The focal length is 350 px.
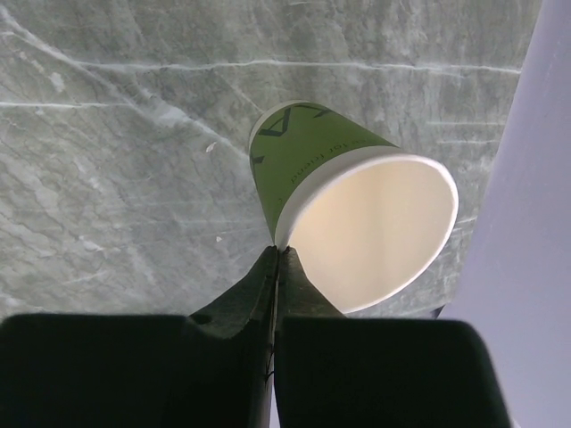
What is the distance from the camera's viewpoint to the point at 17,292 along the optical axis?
0.229 m

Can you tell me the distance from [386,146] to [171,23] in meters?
0.122

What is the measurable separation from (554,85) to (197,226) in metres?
0.295

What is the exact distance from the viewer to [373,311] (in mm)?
428

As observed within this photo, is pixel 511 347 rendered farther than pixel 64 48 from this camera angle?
Yes

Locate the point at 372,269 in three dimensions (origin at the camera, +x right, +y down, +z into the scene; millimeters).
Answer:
(43, 31, 190)

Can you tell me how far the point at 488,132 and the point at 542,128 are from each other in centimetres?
4.0

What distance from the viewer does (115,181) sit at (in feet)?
0.689

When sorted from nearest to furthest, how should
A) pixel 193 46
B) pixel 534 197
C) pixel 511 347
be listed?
pixel 193 46 < pixel 534 197 < pixel 511 347

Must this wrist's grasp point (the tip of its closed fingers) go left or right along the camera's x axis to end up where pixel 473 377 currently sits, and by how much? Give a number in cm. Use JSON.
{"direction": "right", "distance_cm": 2.1}

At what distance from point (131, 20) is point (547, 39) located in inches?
11.46

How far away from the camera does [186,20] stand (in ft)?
0.573

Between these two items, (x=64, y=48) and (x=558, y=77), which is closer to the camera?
(x=64, y=48)

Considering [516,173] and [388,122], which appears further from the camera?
[516,173]

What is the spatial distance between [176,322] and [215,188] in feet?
0.695

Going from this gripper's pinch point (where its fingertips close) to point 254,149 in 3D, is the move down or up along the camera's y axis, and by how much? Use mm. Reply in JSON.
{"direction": "up", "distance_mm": 55}

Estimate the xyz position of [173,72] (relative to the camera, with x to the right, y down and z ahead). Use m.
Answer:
(-0.064, -0.075, 0.187)

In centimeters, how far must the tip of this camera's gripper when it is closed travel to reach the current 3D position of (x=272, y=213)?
1.9

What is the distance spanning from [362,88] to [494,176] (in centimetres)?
20.0

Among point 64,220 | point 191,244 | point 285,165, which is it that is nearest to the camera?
point 285,165

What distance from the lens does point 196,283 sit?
0.938 ft

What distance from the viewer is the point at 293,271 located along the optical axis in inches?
4.48

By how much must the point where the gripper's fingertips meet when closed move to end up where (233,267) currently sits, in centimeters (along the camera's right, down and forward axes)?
(-4.4, 2.8, 14.2)

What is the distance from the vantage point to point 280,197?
151 mm

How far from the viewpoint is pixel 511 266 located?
36.9 cm

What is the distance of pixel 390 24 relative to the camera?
0.710 ft

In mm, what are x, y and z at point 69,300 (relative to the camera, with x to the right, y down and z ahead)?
(-159, 63, 248)
